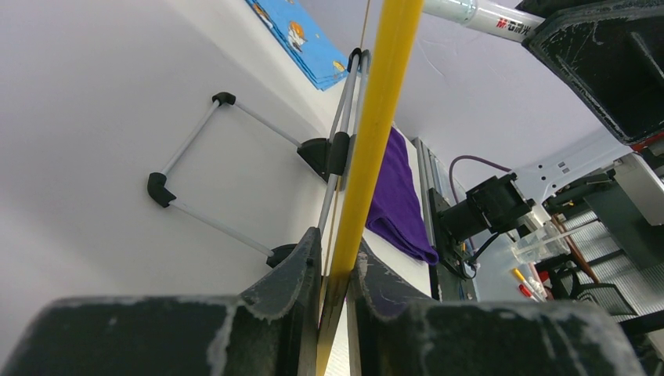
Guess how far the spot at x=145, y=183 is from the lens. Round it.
23 centimeters

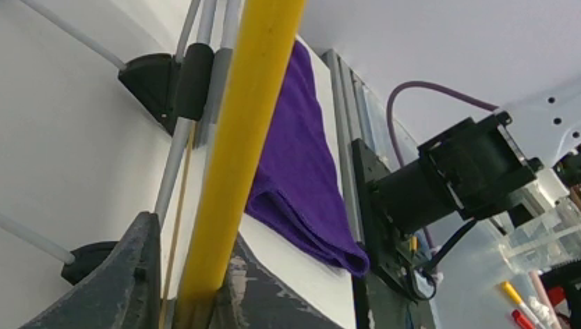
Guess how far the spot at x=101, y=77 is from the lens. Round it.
36 centimeters

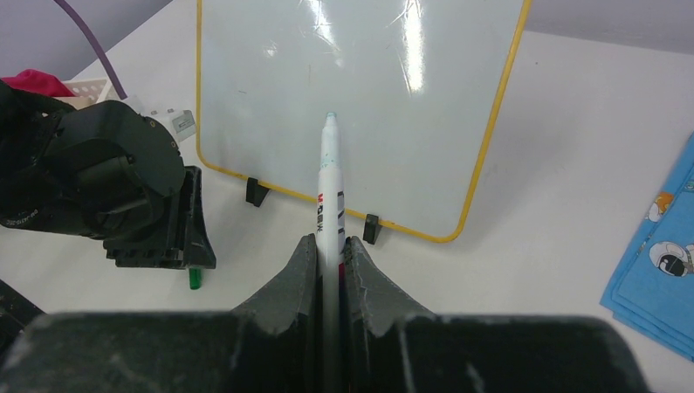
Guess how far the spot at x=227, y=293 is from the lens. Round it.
41 centimeters

